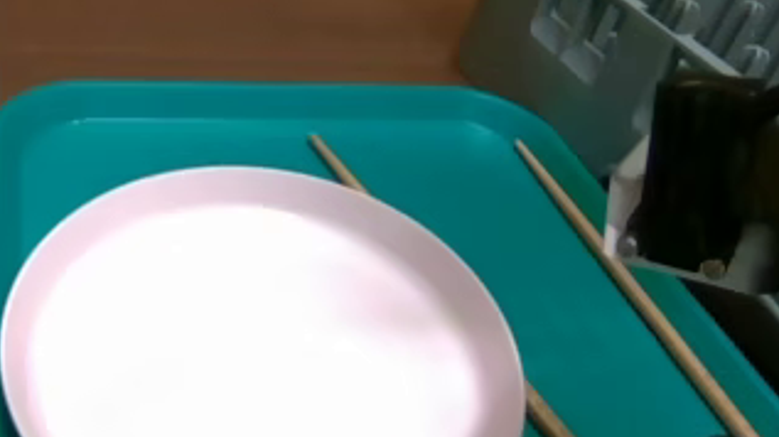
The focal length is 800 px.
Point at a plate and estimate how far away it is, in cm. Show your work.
Position in the image: (266, 389)
Opposite edges: (3, 376), (522, 376)
Size in pixels = 522 - 3 = 519 px
Physical size ~ 18.0 cm
Distance = focal length * physical size / size in pixels = 800 * 18.0 / 519 = 27.7 cm
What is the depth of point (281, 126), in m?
0.42
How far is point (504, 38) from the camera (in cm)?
48.6
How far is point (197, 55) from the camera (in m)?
0.47
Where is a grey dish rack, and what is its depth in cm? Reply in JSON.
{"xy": [566, 40], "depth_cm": 44.3}
